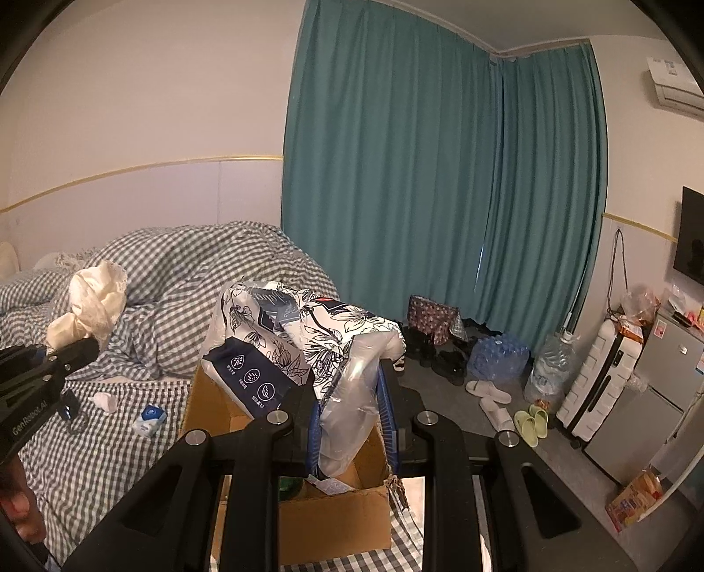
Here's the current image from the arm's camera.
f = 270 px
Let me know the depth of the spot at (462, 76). 139.4cm
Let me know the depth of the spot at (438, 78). 135.8cm
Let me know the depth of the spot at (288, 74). 106.2cm
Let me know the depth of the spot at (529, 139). 148.0cm
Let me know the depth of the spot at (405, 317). 205.5cm
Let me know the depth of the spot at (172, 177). 106.1cm
